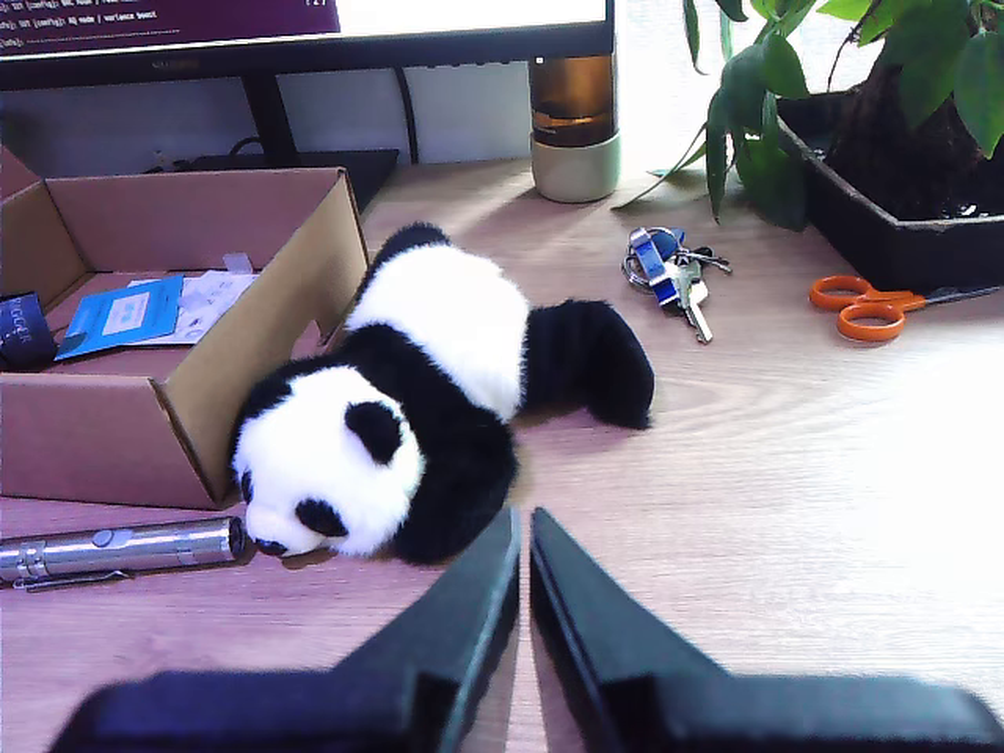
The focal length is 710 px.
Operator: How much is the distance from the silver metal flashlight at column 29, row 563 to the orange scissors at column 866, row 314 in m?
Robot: Somewhere around 0.390 m.
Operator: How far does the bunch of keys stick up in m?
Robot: Its top is 0.018 m up.
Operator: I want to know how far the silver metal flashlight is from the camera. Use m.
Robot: Around 0.270 m.
